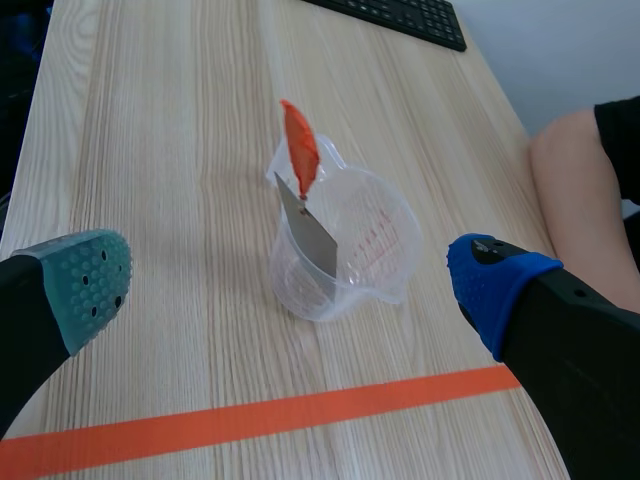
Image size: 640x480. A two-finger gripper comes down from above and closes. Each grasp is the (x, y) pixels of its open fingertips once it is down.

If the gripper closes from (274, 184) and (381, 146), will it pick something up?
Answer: Yes

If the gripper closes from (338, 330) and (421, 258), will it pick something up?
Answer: No

